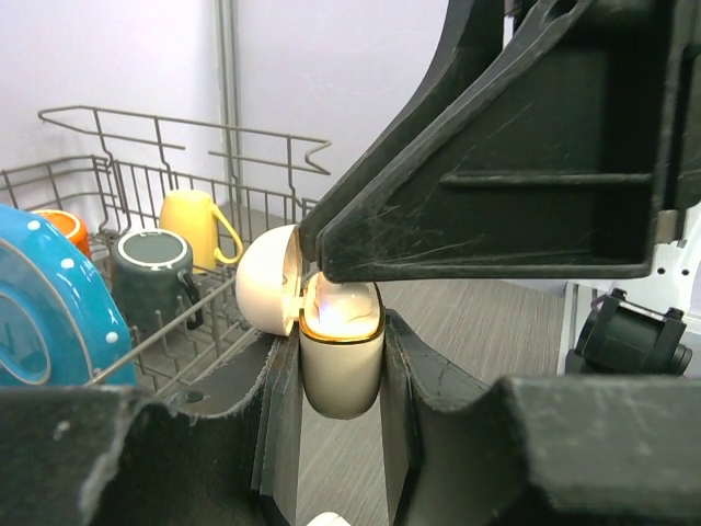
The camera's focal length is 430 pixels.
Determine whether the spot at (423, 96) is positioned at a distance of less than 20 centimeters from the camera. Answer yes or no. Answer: Yes
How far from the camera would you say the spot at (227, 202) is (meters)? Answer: Looks like 0.989 meters.
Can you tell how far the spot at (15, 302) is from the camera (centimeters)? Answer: Roughly 30.0 centimeters from the viewpoint.
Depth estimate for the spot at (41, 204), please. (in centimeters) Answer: 64.4 centimeters.
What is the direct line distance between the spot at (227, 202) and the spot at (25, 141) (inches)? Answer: roughly 16.8 inches
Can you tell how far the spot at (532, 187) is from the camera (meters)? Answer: 0.106 meters.
